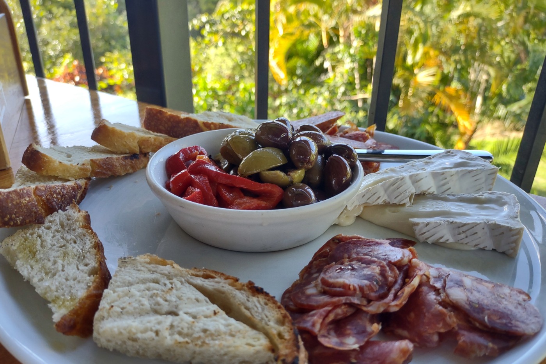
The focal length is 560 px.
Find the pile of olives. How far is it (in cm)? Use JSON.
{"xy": [290, 160], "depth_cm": 34.0}
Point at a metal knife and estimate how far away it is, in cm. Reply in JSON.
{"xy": [409, 154], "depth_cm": 40.8}
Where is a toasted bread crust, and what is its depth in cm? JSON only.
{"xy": [83, 166], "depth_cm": 38.5}
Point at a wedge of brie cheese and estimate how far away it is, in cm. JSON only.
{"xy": [456, 221], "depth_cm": 32.2}
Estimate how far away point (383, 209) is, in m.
0.349
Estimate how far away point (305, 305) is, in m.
0.268
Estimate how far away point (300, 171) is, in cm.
33.3
